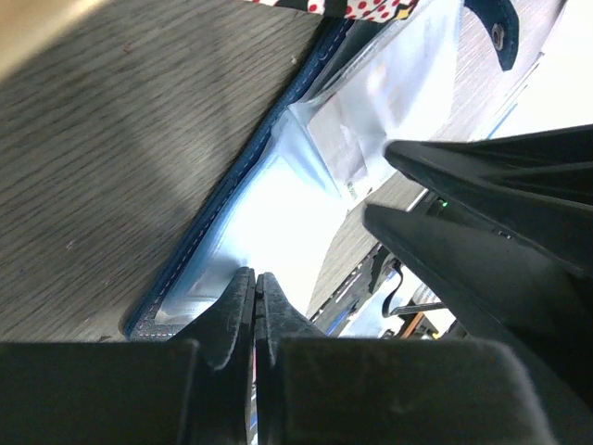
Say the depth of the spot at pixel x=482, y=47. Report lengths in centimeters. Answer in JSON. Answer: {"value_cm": 28.1}
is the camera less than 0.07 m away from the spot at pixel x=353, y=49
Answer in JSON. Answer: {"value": false}
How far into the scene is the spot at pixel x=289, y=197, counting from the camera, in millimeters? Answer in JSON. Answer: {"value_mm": 146}
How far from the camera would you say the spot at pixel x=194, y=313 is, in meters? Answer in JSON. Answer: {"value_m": 0.138}
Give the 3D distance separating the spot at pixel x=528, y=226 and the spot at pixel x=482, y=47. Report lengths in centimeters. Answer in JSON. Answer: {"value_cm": 21.1}
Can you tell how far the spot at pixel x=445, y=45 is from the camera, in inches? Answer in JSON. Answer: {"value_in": 6.4}
